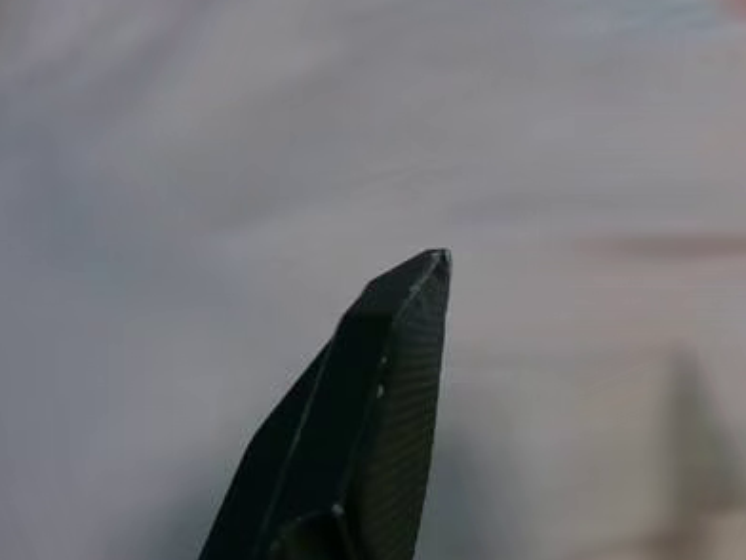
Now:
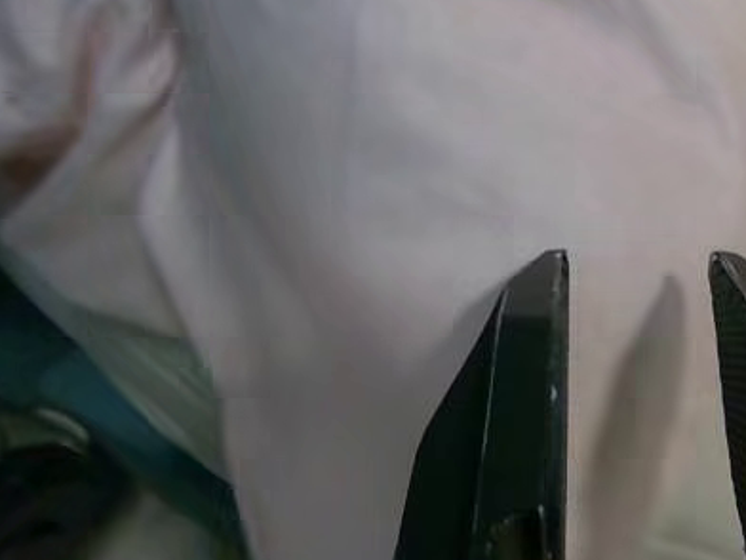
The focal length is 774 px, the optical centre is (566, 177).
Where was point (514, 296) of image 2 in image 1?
on the gripper
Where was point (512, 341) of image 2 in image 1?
on the gripper
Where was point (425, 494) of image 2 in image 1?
on the gripper
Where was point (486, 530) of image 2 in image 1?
on the gripper
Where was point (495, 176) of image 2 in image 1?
out of view
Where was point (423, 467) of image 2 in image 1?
on the gripper
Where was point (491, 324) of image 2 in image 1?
on the gripper
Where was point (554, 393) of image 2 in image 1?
on the gripper
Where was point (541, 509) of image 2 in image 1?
on the gripper
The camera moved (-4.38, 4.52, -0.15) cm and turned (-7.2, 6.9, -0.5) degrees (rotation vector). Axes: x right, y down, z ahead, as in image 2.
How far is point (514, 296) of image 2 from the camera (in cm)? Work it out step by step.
In image 1: it moves with the camera, so can't triangulate
Depth ≈ 9.7 cm
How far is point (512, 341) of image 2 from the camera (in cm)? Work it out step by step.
In image 1: it moves with the camera, so can't triangulate
Depth ≈ 8.5 cm
